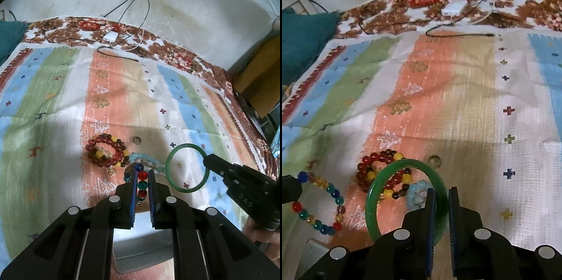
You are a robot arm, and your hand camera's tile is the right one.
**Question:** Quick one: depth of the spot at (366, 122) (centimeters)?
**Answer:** approximately 36.2 cm

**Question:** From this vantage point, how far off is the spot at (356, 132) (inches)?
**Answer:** approximately 14.2 in

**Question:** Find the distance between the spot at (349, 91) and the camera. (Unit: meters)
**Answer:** approximately 0.455 m

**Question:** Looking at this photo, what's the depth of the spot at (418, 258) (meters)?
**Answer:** approximately 0.067 m

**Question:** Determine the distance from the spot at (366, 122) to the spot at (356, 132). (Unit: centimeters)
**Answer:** approximately 2.6 cm

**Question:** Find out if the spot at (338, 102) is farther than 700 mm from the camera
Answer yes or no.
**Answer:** no

